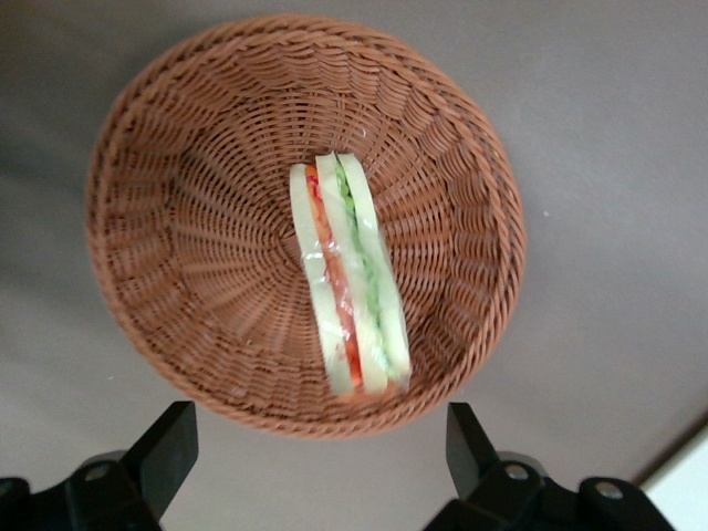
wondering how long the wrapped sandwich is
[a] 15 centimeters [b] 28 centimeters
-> [a] 15 centimeters
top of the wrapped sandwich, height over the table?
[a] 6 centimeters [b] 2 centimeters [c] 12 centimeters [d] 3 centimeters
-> [c] 12 centimeters
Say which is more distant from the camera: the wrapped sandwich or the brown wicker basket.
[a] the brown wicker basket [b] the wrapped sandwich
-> [a] the brown wicker basket
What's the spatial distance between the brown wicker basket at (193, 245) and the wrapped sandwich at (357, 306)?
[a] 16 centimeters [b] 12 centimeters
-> [a] 16 centimeters
